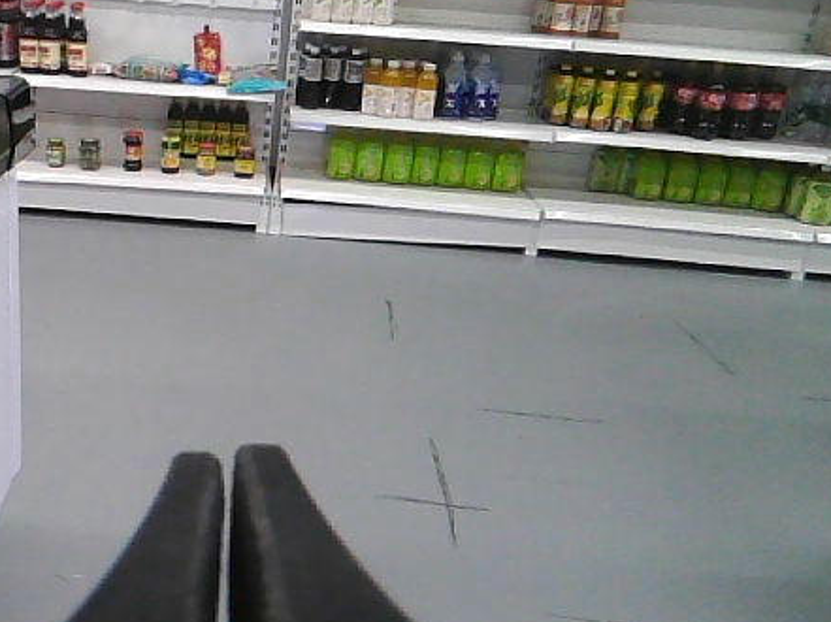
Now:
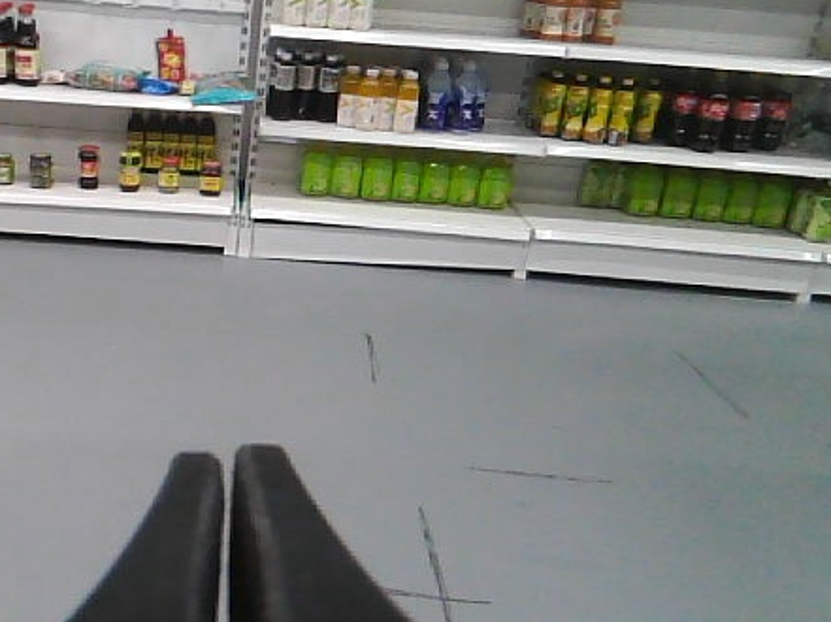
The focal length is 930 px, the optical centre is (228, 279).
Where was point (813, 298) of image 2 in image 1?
[806, 276]
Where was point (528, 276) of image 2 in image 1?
[538, 253]
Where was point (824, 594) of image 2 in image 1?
[787, 512]
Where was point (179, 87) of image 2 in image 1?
[216, 78]
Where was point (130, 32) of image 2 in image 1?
[171, 28]
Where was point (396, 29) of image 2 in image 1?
[416, 24]
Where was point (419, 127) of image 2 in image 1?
[437, 115]
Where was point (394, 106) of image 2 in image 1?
[414, 95]
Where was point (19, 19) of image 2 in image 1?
[71, 16]
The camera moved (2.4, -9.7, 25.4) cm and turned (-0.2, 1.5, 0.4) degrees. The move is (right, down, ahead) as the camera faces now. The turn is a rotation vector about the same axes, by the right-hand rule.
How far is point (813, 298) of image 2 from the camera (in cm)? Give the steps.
Same point in image 1: (806, 276)
Lens distortion: small
Corrected for the turn = (806, 276) rotated by (0.2, -1.5, -0.4) degrees = (773, 269)
Shift in x = 773 - 813 = -40 px
Pixels from centre = 773 - 228 = 545 px
Depth = (focal length × move right - pixels from centre × move ahead) / shift = (930 × 2.4 - 545 × 25.4) / (-40) = (2232 - 13843) / (-40) = -11611 / (-40) = 290.3 cm
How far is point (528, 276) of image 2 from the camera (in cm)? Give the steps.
Same point in image 1: (538, 253)
Lens distortion: small
Corrected for the turn = (538, 253) rotated by (0.2, -1.5, -0.4) degrees = (511, 248)
Shift in y = 248 - 276 = -28 px
Pixels from centre = 248 - 279 = -31 px
Depth = (focal length × move down - pixels from centre × move ahead) / shift = (930 × (-9.7) - (-31) × 25.4) / (-28) = (-9021 - (-787.4)) / (-28) = -8233.6 / (-28) = 294.1 cm
